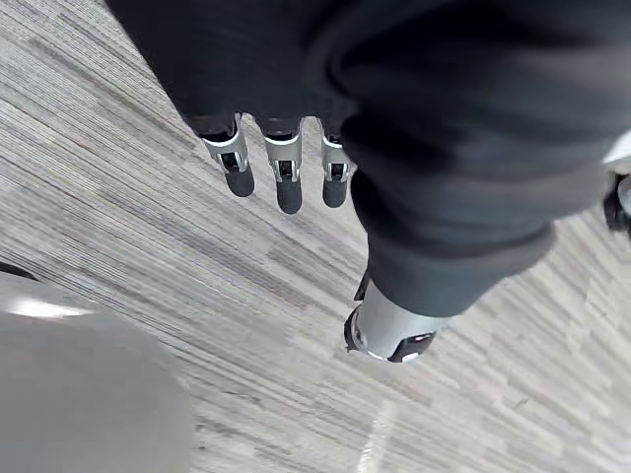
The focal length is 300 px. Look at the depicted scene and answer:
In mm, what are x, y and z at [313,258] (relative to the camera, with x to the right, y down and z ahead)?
(-23, 23, 650)

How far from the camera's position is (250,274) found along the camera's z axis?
58.6cm

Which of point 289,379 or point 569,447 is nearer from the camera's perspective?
point 289,379

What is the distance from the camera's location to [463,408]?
2.744ft

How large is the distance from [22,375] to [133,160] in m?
0.40

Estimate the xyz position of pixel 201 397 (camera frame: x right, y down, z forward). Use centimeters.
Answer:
(-21.5, 26.3, 52.6)

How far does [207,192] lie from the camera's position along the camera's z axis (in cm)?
56.3

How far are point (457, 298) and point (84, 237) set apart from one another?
0.57 meters

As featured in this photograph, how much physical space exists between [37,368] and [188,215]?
0.35m

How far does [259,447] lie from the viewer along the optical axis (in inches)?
22.31

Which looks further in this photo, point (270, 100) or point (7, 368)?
point (7, 368)

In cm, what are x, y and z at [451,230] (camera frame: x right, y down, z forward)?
(2.7, -0.4, 6.3)

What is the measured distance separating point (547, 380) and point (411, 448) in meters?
0.62

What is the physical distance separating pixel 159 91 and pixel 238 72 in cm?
59.6

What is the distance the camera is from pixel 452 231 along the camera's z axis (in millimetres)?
63

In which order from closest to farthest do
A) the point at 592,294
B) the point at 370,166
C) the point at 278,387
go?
1. the point at 370,166
2. the point at 278,387
3. the point at 592,294

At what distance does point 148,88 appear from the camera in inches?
20.85

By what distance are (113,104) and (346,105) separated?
608 millimetres

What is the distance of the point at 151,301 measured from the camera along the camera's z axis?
1.657ft

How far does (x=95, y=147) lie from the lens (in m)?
0.49

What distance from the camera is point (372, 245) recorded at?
8.2 cm

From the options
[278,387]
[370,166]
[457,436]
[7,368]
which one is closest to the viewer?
[370,166]

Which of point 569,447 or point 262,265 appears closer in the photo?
point 262,265
